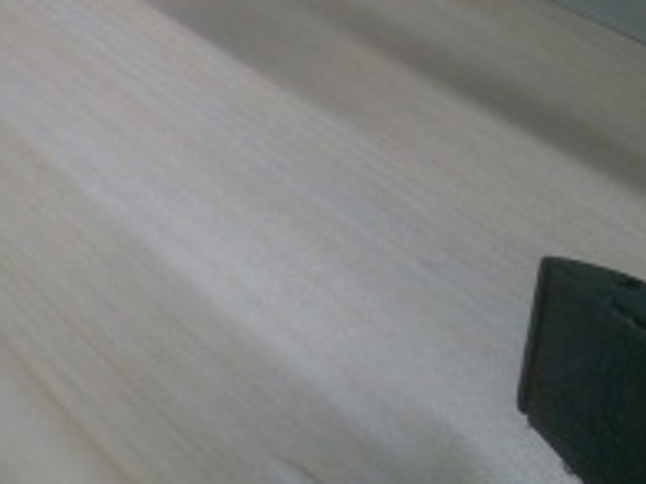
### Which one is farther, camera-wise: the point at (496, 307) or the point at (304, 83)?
The point at (304, 83)

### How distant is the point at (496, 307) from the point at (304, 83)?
Approximately 65mm

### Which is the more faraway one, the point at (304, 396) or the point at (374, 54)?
The point at (374, 54)

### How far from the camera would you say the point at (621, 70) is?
Approximately 170mm

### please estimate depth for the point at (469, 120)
Approximately 163mm

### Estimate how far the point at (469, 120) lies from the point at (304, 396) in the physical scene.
Approximately 71mm

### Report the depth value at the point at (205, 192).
Approximately 153mm

